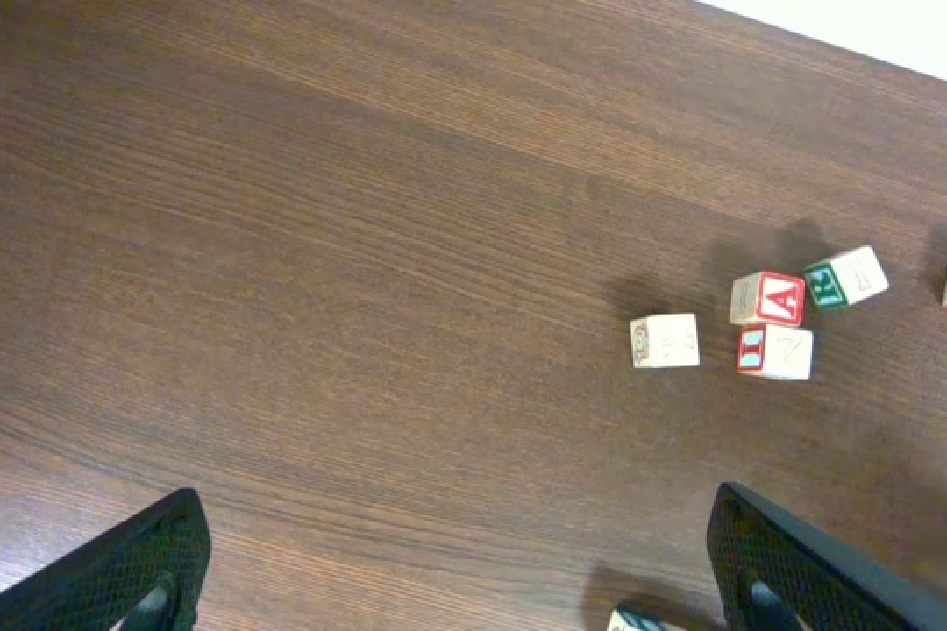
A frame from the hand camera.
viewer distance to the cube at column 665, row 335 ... 34.1 cm
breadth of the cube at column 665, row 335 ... 3.8 cm
